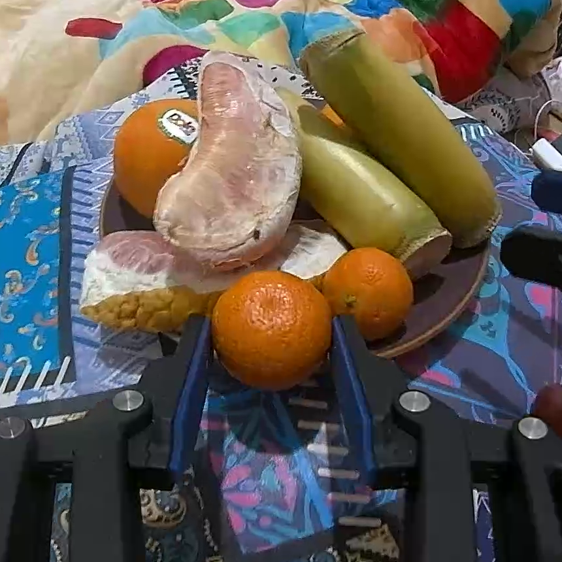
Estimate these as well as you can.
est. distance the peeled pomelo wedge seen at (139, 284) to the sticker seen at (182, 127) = 6.7 cm
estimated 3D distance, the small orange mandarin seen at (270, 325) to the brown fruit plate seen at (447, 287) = 9.2 cm
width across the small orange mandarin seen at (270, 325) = 3.4 cm
